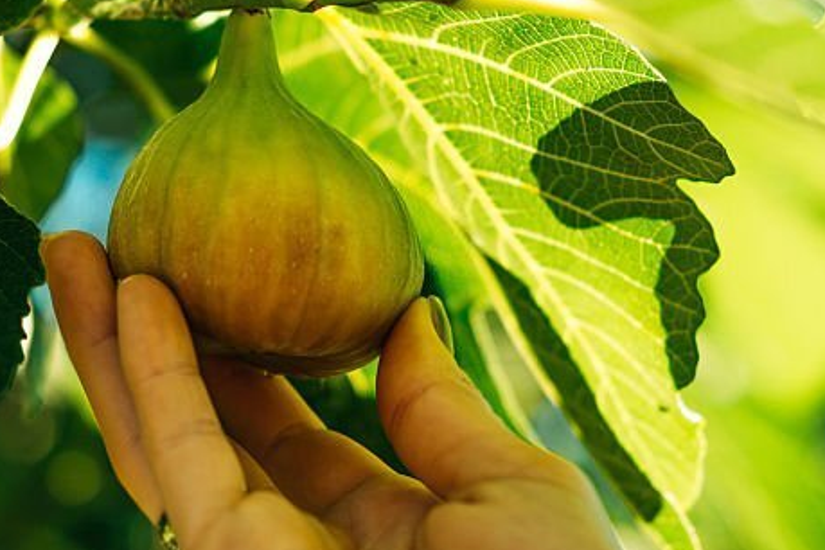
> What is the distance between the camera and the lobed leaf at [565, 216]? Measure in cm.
roughly 53.8 cm
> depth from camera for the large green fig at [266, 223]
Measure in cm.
roughly 49.2 cm
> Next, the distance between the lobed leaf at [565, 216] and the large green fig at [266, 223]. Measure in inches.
roughly 3.1 in
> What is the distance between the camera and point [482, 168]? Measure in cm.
roughly 54.1 cm
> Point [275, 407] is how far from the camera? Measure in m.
roughly 0.559 m
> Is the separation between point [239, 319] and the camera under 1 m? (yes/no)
yes
